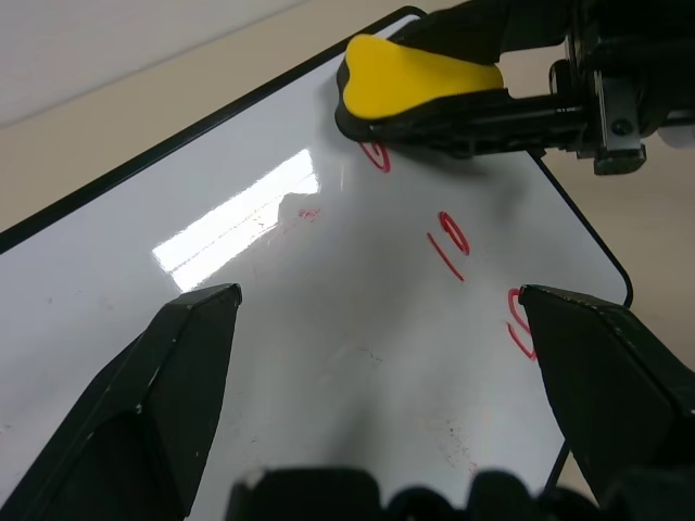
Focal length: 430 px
[request] How far away from the viewer does point 494,456 sit (centimetres)? Roughly is fine. Leave out the unit.
[reply] 16
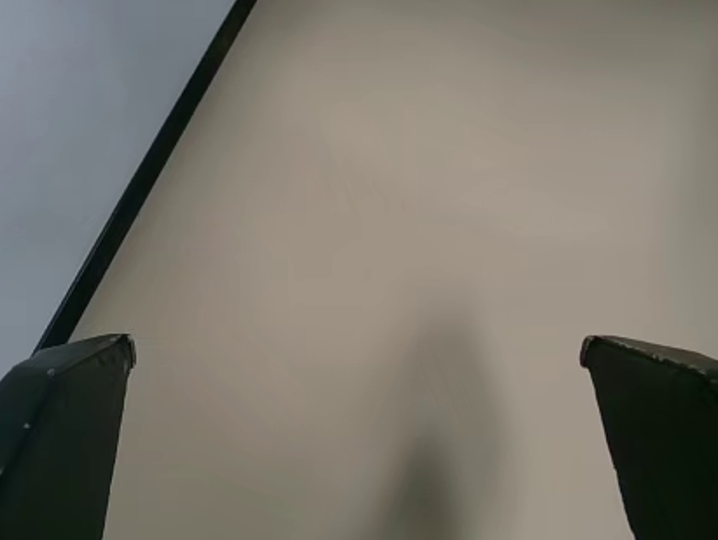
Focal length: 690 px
[request] How far away from the viewer does point 439,441 sit (centimetres)? Roughly is fine. Leave out the unit.
[reply] 15
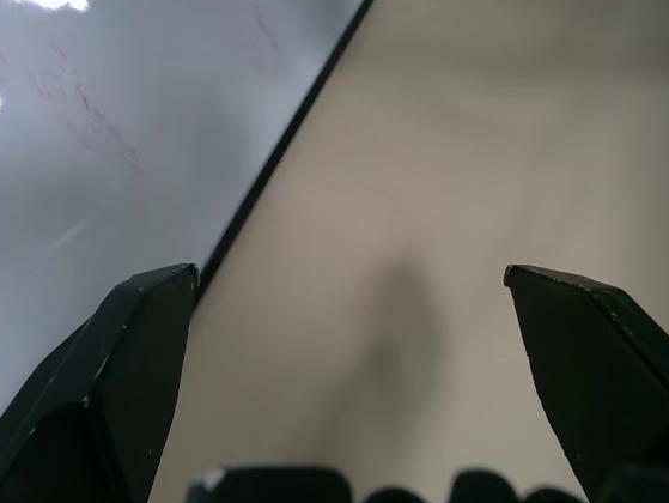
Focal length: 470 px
[request] How far away from the viewer does point 117,500 sit (centimetres)? Roughly is fine. Leave out the unit.
[reply] 7
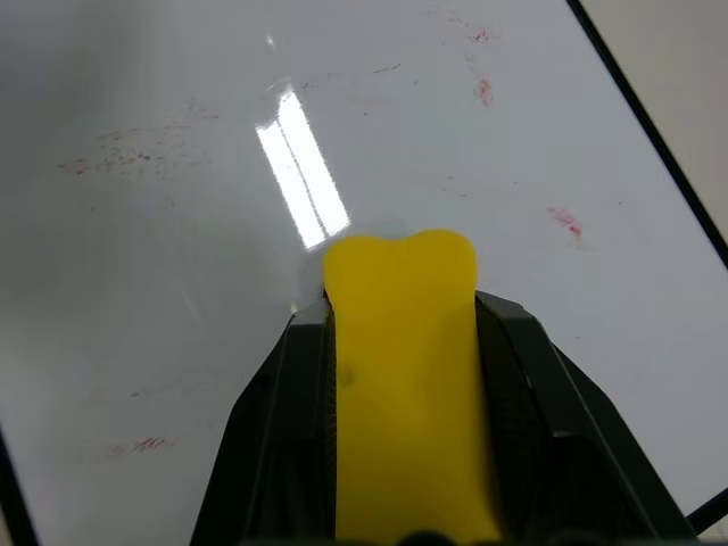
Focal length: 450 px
[request] How far away from the viewer does point 372,192 sit (centimetres)? Roughly is fine. Leave out the unit.
[reply] 12
